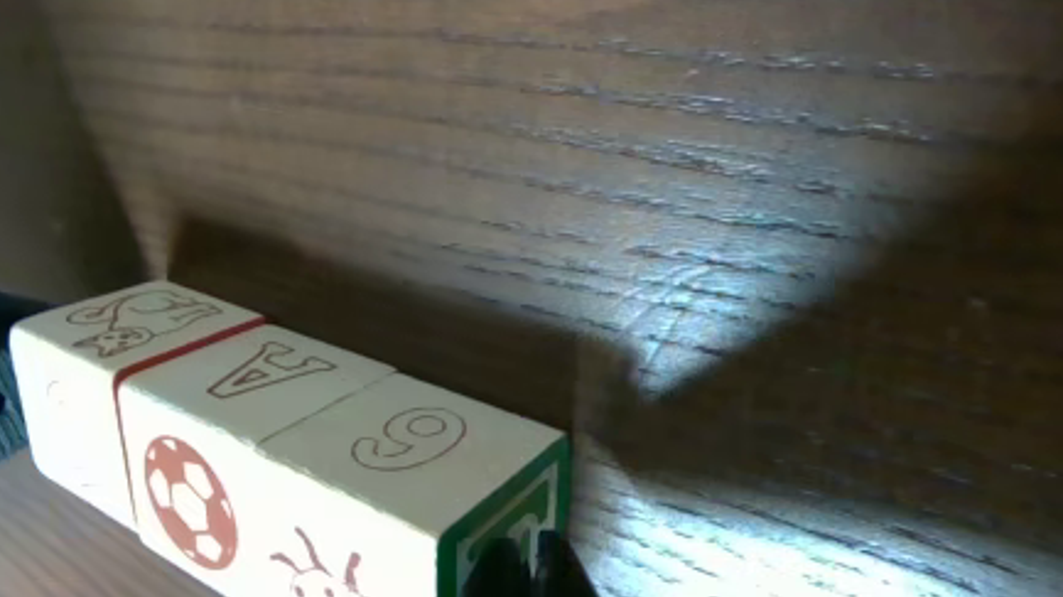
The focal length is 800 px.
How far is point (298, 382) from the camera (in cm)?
11.9
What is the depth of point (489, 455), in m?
0.103
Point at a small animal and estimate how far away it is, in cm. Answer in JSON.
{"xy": [153, 313], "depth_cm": 13.8}
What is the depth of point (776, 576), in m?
0.098
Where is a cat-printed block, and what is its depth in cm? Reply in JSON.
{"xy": [96, 340], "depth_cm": 12.7}
